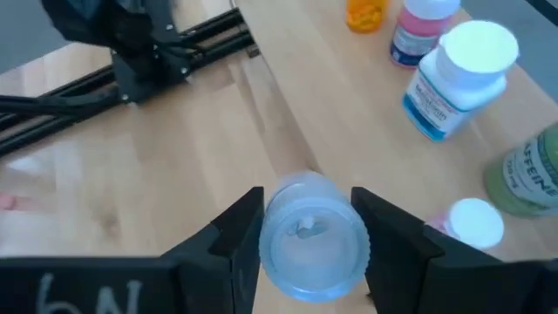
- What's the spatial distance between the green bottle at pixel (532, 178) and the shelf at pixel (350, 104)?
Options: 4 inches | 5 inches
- 5 inches
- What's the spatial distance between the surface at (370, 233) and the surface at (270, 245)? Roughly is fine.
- 1 inch.
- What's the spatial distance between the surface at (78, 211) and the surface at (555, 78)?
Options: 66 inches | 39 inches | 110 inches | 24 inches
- 66 inches
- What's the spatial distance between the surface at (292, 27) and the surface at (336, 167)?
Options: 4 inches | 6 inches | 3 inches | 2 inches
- 6 inches
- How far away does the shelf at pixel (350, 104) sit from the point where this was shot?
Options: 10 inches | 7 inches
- 10 inches
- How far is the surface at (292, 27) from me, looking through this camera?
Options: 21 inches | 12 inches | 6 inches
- 12 inches
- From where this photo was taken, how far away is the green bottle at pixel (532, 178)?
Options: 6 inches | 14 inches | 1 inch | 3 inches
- 6 inches
